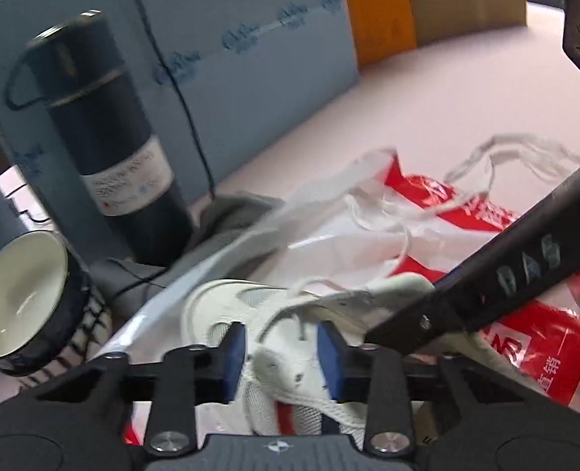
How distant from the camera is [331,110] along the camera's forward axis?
1.637ft

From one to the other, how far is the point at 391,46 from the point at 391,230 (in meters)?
0.51

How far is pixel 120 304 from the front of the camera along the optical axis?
0.907 ft

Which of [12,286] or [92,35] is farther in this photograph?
[12,286]

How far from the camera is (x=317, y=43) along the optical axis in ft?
1.50

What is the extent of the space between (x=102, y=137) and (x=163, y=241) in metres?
0.10

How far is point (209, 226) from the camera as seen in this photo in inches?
11.26

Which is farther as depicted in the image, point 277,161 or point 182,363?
point 277,161

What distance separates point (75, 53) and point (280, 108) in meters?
0.29

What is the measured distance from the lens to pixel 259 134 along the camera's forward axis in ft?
1.45

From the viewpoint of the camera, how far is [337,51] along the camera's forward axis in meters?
0.49

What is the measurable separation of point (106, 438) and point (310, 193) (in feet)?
0.84

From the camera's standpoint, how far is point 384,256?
0.27m

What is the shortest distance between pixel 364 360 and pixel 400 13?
686 millimetres

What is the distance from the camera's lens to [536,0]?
142.8 centimetres

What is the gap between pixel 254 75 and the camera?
403 mm

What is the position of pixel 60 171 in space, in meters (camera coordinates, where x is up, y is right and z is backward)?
(0.055, -0.194, -0.275)

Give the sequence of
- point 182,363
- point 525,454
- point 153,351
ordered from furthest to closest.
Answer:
point 153,351
point 182,363
point 525,454

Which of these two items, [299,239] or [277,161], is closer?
[299,239]

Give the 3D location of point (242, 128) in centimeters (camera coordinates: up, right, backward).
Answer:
(12.2, -5.3, -41.7)

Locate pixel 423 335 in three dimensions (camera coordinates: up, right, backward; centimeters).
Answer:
(-3.9, 5.3, -13.9)

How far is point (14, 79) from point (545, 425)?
0.33 meters

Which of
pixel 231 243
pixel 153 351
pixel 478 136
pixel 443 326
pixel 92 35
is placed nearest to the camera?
pixel 443 326
